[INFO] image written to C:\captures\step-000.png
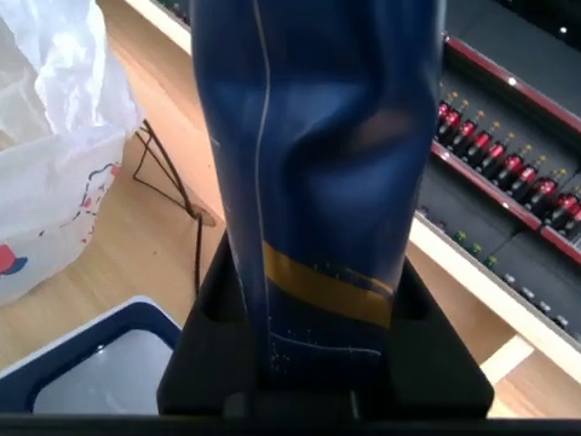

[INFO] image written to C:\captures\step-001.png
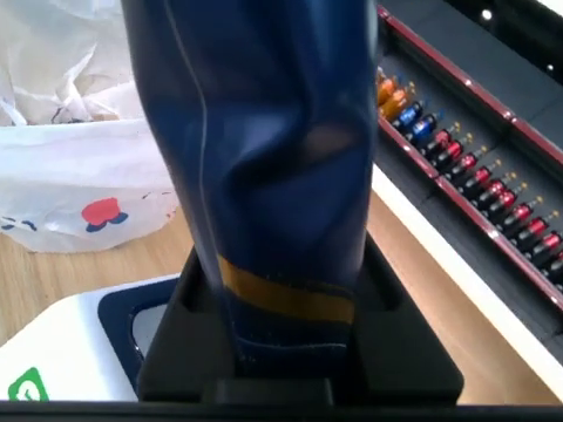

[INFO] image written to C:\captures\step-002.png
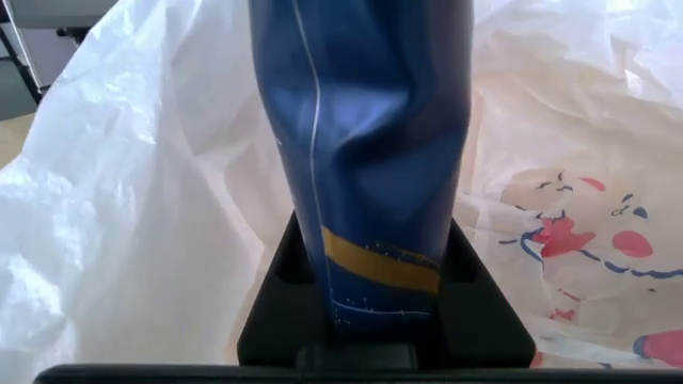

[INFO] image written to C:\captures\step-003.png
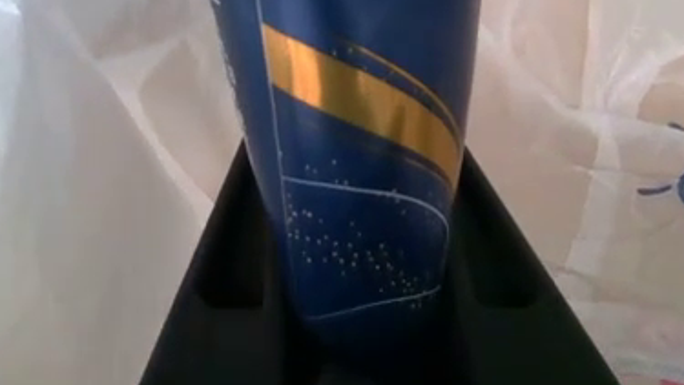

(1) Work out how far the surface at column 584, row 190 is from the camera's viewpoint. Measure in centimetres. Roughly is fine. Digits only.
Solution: 19
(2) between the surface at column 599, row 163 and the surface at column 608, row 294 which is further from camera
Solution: surface at column 599, row 163
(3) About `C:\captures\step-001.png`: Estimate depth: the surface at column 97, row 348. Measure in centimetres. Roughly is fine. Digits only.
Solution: 13
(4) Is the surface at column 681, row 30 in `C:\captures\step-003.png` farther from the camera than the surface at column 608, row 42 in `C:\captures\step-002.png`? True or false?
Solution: True
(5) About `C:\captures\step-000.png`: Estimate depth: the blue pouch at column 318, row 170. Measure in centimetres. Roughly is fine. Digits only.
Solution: 5
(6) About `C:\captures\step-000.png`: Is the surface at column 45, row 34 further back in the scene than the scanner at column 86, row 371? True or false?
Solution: True
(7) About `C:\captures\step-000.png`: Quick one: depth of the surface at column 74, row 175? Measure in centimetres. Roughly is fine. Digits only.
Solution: 20
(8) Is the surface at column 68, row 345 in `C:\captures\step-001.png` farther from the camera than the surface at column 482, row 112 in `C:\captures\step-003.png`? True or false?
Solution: False
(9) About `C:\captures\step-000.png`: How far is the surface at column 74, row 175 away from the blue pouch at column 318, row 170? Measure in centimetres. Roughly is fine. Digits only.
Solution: 19
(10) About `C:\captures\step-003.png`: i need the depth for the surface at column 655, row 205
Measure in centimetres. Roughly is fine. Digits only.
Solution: 19
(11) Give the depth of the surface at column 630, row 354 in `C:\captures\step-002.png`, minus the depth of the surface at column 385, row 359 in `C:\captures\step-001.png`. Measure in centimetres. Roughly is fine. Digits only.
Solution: 7
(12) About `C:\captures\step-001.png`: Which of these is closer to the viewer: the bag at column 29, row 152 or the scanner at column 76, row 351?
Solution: scanner
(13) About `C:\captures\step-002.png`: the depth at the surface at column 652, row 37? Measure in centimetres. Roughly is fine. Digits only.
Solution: 15
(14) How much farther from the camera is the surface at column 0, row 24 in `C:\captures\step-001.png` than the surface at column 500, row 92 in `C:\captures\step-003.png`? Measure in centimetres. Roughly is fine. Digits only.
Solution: 11
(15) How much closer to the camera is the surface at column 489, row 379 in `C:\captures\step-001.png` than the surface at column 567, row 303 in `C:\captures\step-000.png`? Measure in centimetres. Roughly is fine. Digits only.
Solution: 115
